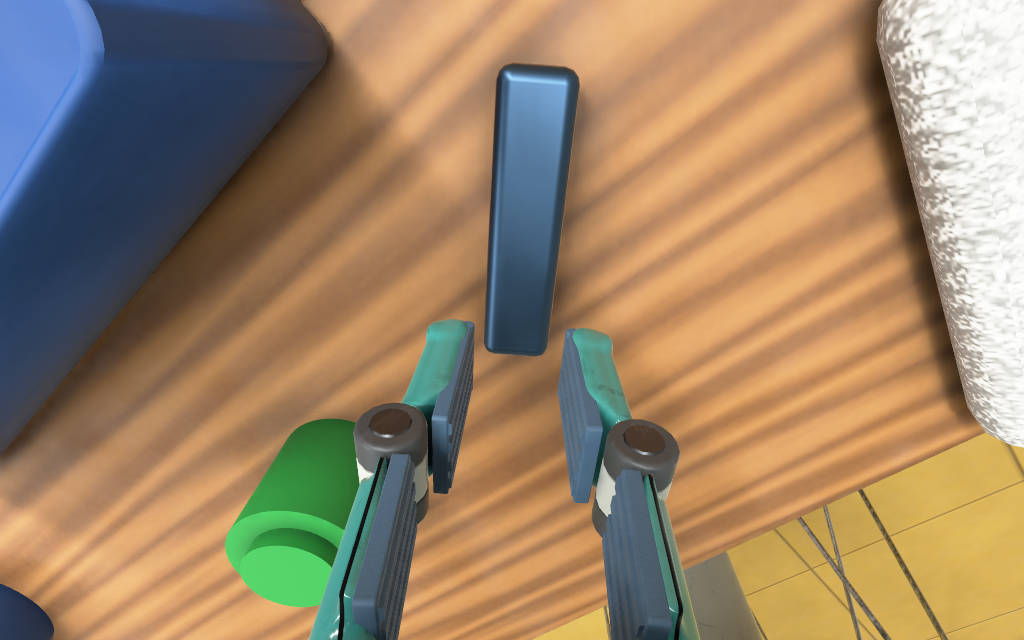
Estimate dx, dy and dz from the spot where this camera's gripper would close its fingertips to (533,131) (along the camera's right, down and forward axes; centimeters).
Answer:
(0.5, -7.8, 1.5)

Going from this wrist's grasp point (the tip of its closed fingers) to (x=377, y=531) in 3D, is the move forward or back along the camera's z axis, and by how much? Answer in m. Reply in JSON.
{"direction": "back", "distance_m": 0.056}

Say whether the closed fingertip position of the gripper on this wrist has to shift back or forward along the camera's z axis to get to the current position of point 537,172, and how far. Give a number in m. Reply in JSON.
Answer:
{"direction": "forward", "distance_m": 0.021}

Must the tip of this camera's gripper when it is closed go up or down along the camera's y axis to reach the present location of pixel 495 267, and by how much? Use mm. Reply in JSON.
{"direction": "up", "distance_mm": 38}

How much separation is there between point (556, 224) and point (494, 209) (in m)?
0.022

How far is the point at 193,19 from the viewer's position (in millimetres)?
94

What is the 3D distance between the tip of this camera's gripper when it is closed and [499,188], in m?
0.067

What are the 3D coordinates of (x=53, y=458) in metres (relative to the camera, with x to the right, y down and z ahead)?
(-0.243, 0.073, 0.255)

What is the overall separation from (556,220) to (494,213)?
0.84 inches

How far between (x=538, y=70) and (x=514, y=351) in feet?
0.323

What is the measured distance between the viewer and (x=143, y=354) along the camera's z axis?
8.73 inches

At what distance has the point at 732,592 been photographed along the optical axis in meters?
0.770

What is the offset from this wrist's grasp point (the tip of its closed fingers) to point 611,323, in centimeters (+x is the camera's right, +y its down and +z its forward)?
(4.2, -1.7, 7.2)

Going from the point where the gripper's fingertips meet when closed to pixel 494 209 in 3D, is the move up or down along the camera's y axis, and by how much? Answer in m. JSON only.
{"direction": "up", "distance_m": 0.056}

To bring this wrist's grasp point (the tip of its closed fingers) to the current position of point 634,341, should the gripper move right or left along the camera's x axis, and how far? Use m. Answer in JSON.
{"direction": "right", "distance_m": 0.052}

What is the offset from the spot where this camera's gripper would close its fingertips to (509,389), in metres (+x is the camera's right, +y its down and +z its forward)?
(-0.002, 0.014, 0.090)

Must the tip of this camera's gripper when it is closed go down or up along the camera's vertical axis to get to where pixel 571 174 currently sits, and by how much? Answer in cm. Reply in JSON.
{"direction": "up", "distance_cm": 7.3}

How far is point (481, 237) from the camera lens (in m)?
0.190

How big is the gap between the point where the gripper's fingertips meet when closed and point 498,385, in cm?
9.0

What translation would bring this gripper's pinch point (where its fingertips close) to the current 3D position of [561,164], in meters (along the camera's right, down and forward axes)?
(0.015, -0.069, 0.020)
